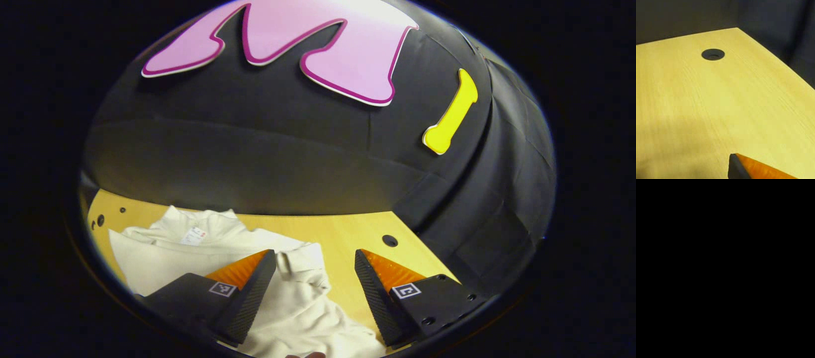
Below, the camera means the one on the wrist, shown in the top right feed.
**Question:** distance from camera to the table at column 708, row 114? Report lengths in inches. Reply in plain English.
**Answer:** Roughly 12.1 inches from the viewpoint.

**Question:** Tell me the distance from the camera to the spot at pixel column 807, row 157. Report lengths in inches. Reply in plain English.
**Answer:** Somewhere near 9.9 inches.

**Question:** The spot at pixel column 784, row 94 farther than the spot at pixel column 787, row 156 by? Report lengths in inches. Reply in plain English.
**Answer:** Roughly 4.1 inches.

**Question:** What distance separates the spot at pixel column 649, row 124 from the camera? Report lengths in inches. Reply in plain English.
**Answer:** 11.1 inches or so.

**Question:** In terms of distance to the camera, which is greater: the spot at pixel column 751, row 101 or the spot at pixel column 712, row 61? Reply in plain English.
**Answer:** Farther: the spot at pixel column 712, row 61

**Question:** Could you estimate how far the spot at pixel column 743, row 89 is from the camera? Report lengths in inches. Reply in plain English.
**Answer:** 14.3 inches or so.

